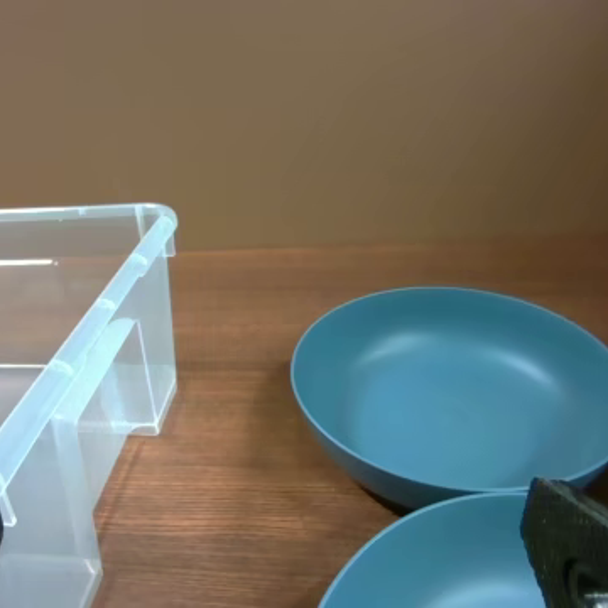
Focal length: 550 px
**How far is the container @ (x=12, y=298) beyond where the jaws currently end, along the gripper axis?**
~30.6 cm

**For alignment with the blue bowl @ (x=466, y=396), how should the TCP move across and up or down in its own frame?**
Right 13.2 cm and down 14.7 cm

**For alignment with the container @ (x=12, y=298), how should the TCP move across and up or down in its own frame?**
Left 20.2 cm and down 9.9 cm

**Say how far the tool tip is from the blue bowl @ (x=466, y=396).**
~31.9 cm

